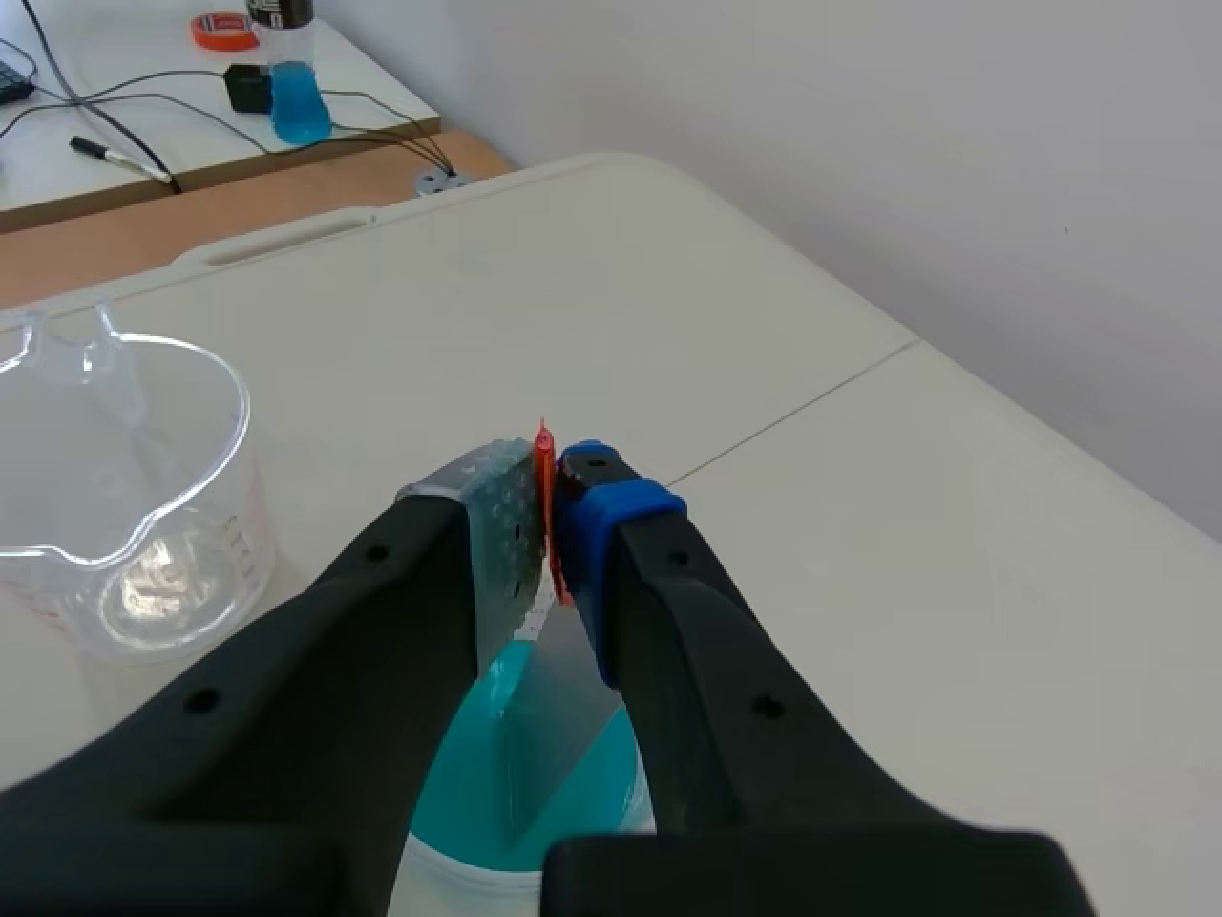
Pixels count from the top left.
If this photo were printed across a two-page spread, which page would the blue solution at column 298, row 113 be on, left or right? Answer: left
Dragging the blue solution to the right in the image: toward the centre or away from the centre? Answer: toward the centre
